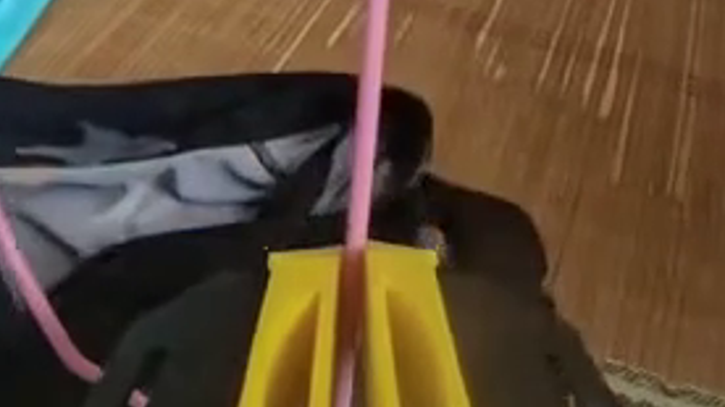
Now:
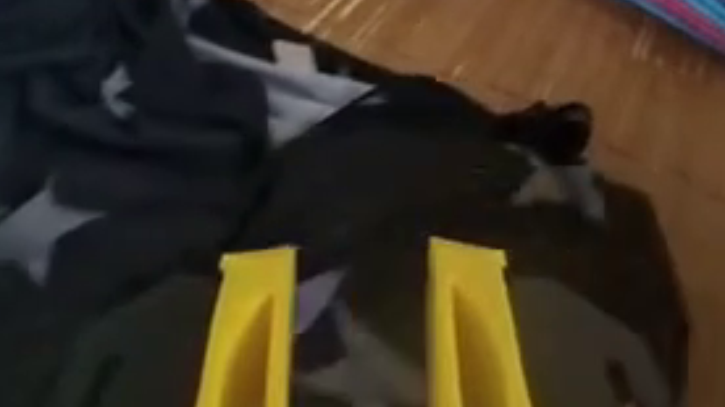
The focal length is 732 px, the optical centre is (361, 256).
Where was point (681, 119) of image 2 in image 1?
out of view
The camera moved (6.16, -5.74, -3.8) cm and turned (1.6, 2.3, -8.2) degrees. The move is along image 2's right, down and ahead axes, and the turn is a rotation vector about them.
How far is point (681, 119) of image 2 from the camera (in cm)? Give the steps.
In image 1: out of view, so can't triangulate
Depth by eye ≈ 56.3 cm
